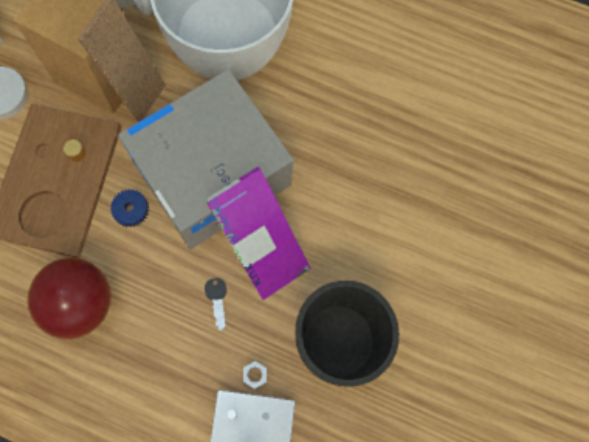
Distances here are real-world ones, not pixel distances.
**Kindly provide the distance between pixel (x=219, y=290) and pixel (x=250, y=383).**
8 centimeters

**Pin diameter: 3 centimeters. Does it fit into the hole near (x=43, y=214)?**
Yes

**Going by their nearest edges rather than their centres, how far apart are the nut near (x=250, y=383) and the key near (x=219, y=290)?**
4 centimeters

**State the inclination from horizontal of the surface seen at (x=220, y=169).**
0 degrees

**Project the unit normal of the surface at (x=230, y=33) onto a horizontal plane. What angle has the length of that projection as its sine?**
0 degrees

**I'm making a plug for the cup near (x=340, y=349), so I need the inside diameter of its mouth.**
7 centimeters

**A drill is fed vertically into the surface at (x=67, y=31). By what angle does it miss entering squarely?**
0 degrees

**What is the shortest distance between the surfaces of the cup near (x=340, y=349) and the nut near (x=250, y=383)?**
3 centimeters

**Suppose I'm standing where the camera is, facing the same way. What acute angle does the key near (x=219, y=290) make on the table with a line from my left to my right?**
81 degrees

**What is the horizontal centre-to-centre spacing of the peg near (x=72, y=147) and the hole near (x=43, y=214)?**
6 centimeters

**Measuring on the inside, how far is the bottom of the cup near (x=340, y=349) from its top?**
7 centimeters

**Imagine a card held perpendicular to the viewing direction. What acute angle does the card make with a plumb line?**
75 degrees

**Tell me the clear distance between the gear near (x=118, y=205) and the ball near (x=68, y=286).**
5 centimeters

